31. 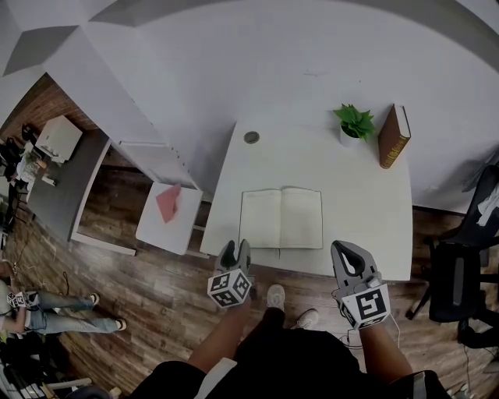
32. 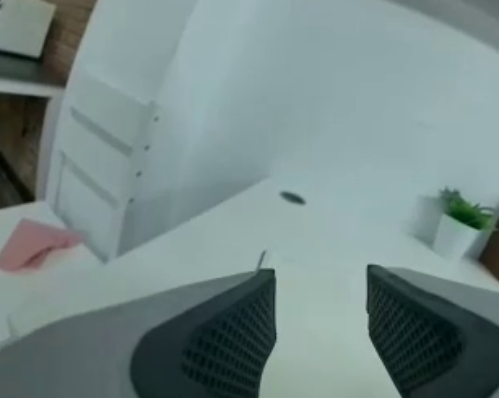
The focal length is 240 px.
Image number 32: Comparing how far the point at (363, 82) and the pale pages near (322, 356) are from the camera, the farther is the point at (363, 82).
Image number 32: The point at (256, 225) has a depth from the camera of 42.4 cm.
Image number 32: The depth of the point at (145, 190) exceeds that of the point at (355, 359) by 43.6 cm.
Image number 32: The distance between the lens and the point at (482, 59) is 38.8 cm.
